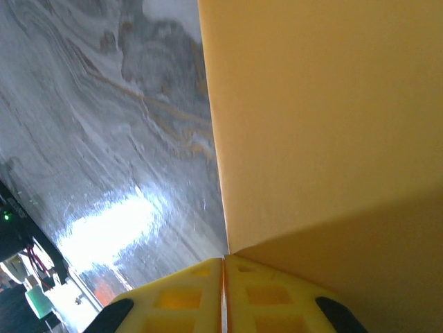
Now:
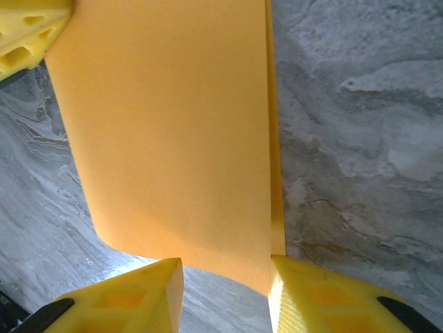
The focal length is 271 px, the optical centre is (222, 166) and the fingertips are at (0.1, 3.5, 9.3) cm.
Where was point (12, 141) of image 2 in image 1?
[55, 66]
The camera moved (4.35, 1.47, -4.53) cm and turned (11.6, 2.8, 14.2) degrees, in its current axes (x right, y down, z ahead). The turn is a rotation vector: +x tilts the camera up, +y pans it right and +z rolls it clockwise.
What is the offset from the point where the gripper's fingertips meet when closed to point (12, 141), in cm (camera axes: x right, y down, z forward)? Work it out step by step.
Match in image 1: (55, 66)
Lens distortion: small
With the camera's turn undone = (55, 66) rotated by (-11.6, -2.8, -14.2) degrees = (30, 166)
Shift in y = 166 − 141 = 25 px
Pixels from centre = 166 − 166 = 0 px
Depth = (focal length × move down − pixels from centre × move ahead) ÷ shift = (271 × 1.47 − 0 × (-4.53)) ÷ 25 = (398.37 − 0) ÷ 25 = 398.37 ÷ 25 = 15.9 cm
Right of the camera ≈ -12.5 cm
Down from the camera ≈ -1.5 cm
From the fingertips = (right, down, depth) − fingertips = (-12.5, -1.5, 15.9) − (0.1, 3.5, 9.3) = (-12.6, -5.0, 6.6) cm
Is that point where the fingertips would close? no
